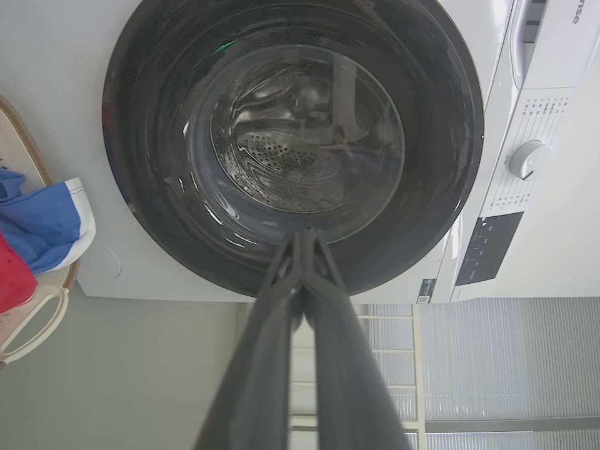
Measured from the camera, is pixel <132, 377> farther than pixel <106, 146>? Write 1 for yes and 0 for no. 1
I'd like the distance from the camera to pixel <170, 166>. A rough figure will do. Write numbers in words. four hundred thirty-four millimetres
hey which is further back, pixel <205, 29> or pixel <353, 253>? pixel <353, 253>
